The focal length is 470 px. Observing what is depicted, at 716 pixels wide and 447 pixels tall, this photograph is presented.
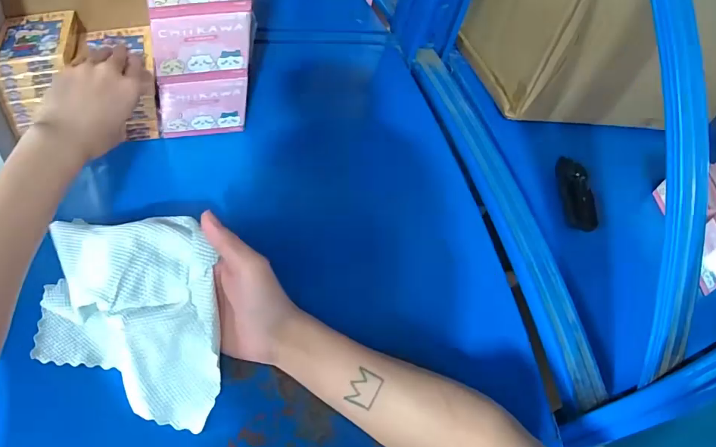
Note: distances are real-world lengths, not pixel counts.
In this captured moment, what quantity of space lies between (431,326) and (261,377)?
16.3 cm

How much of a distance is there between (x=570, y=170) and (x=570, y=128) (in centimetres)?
9.6

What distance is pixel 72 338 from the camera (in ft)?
1.085

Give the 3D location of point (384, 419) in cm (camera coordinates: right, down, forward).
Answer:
(2.6, 15.0, 33.8)

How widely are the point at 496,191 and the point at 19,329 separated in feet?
1.761

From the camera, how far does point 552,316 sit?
18.50 inches

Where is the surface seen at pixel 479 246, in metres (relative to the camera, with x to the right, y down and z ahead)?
(0.137, 0.026, 0.508)

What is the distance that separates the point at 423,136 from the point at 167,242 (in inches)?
14.03

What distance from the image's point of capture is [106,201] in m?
0.427

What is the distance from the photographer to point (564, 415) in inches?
16.27

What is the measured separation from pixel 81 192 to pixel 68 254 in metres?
0.115

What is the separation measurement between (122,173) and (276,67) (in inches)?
10.34

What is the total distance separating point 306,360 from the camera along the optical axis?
1.151 ft

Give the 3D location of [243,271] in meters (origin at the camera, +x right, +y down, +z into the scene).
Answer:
(-0.085, 0.037, 0.341)

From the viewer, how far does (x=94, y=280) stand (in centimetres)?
31.7

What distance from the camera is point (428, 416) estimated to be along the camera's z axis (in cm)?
32.8

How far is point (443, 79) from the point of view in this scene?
0.665 m

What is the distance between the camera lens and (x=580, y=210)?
0.572 m
